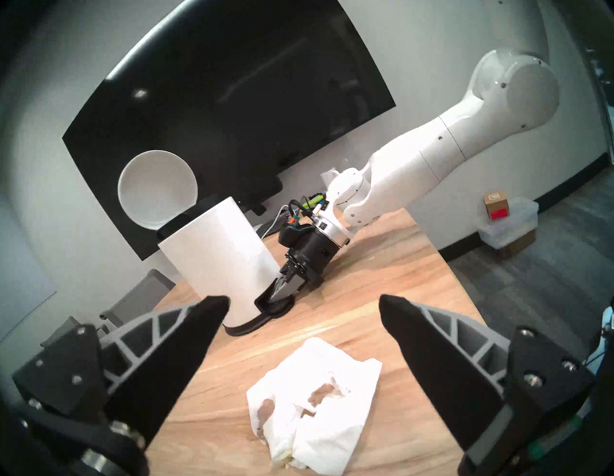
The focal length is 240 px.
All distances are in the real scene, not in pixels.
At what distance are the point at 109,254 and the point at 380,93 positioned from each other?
1.995 meters

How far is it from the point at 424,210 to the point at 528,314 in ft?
2.320

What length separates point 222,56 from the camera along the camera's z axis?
91.2 cm

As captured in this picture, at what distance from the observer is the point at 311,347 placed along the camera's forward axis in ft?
0.956

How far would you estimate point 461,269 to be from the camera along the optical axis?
1.285 meters

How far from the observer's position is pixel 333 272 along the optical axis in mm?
477

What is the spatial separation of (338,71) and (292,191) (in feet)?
1.974

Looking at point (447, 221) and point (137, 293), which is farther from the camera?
point (447, 221)

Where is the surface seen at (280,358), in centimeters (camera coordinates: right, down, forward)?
(-3.9, 17.9, 33.7)

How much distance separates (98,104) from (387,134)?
1546 mm

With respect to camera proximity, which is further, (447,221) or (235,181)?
(447,221)

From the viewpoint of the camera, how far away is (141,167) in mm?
453

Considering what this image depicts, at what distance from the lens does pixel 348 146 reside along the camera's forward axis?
3.738 ft

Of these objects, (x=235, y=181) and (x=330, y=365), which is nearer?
(x=330, y=365)

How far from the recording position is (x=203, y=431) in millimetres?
277

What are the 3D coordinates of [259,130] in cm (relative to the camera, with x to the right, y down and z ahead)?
(-21.3, -49.0, 103.5)

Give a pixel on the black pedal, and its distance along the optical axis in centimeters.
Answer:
(273, 305), 44.1 centimeters

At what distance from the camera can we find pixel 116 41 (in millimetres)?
989
